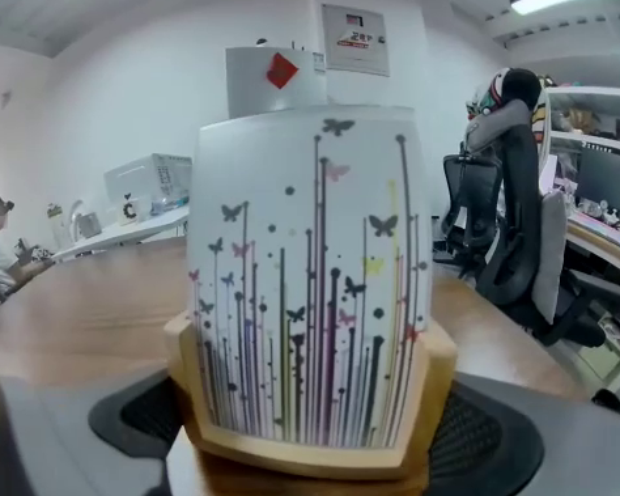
**Question:** In terms of depth, which comes first from the camera: pixel (453, 225) or pixel (161, 196)?
**Answer:** Pixel (161, 196)

**Question:** Which one's further back, pixel (151, 127) or pixel (313, 97)?
**Answer:** Pixel (151, 127)

**Question:** Find how much deeper pixel (446, 227) is than pixel (195, 122) in this image.
**Answer:** 0.23 meters

**Question:** Estimate depth: pixel (442, 111).
**Answer:** 1.44 meters

**Question:** dist pixel (151, 127) to pixel (446, 227)?
**Answer:** 2.55 meters

**Question:** What's the distance between pixel (313, 97) and pixel (161, 196)?
**Answer:** 0.90 meters

